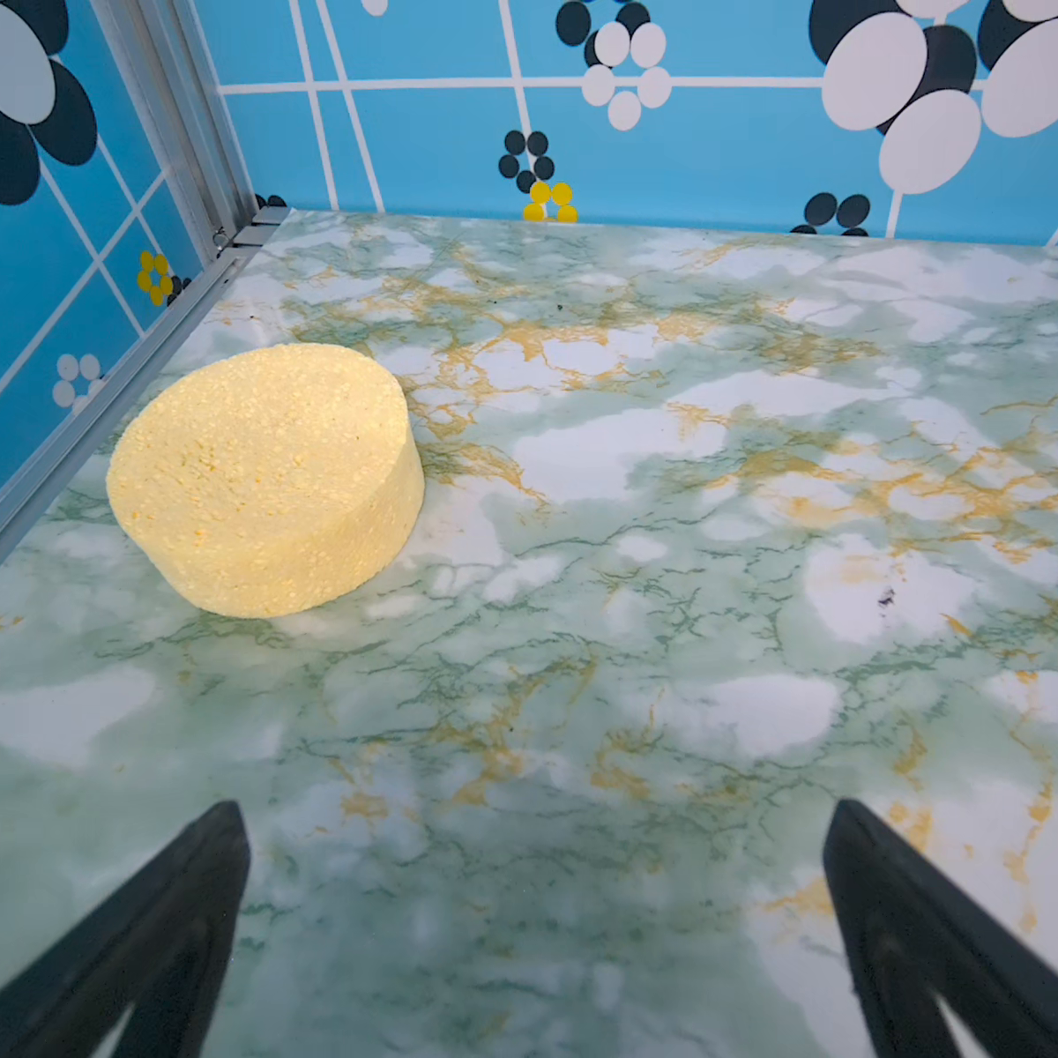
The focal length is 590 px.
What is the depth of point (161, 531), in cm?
18.4
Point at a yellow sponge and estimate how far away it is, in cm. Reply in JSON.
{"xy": [266, 477], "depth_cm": 19.8}
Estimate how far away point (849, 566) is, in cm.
21.5
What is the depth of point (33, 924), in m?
0.15
